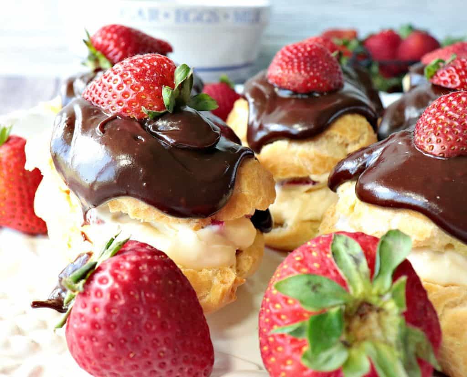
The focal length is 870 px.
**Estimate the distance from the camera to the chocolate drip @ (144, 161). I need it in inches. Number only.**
10.2

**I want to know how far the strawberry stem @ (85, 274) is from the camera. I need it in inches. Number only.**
9.2

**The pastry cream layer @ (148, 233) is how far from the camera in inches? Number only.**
10.7

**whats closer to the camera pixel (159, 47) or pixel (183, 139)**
pixel (183, 139)

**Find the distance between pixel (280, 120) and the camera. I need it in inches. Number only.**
12.6

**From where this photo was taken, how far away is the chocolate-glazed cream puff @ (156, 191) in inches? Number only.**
10.2

